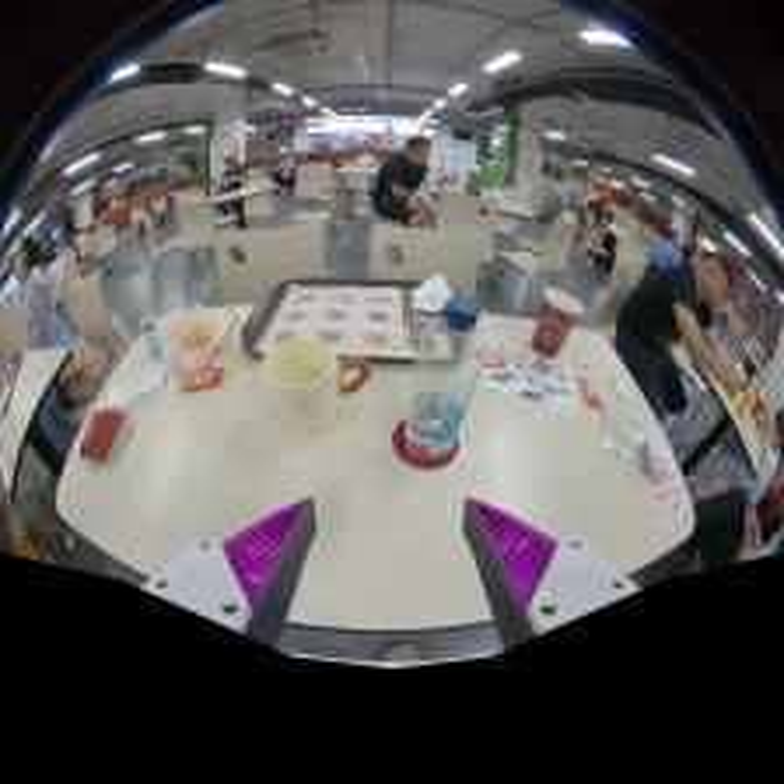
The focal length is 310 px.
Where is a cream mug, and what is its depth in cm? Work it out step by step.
Position in the image: (302, 376)
Opposite edges: (278, 411), (332, 351)
Size in the image = sqrt((332 - 278)^2 + (411 - 351)^2) = 81 px
Actual size ≈ 10.2 cm
Depth = focal length * actual size / size in the image = 310 * 10.2 / 81 = 39.0 cm
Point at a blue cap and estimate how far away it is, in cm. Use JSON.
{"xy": [460, 313], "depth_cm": 22.5}
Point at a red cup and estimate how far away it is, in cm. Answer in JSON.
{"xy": [558, 313], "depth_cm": 49.5}
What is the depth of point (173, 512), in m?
0.29
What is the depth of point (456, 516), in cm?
33.4
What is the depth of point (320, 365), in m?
0.40
